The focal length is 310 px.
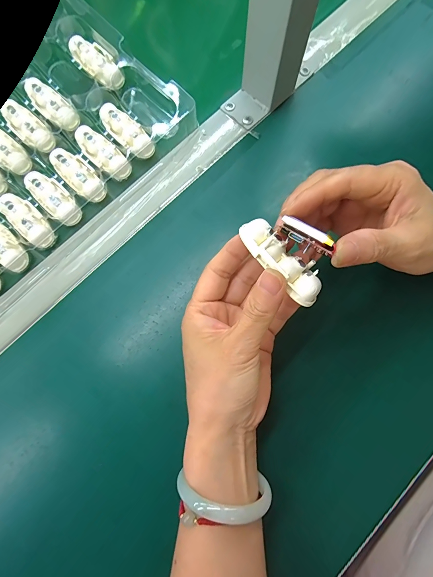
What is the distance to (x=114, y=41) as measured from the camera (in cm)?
28.9

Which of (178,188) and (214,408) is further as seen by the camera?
(178,188)

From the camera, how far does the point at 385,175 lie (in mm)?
186

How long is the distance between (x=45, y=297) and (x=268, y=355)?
0.642 ft

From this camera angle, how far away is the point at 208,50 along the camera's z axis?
406 millimetres

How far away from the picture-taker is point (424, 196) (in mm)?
192

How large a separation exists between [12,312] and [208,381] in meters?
0.192

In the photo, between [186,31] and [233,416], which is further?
[186,31]

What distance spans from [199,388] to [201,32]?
0.437 m

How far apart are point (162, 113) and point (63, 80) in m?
0.118

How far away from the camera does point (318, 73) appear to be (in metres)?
0.321

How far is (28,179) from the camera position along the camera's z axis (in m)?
0.281

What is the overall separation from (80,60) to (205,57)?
18.0 cm

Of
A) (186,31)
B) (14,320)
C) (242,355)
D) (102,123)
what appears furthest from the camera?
(186,31)

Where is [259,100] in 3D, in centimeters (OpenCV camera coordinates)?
(4.3, -18.7, 30.9)

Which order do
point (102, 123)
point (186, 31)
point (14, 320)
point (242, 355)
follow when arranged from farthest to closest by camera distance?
point (186, 31) > point (102, 123) > point (14, 320) > point (242, 355)

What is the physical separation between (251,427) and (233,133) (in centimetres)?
26.7

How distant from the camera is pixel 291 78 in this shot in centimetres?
29.8

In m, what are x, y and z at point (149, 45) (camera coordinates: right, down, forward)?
(-0.092, -0.331, 0.423)

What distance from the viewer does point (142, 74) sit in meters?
0.292

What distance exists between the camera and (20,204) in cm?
28.1

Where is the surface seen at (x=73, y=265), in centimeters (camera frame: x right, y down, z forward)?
(-12.8, -2.1, 27.7)

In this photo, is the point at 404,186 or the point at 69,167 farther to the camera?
the point at 69,167
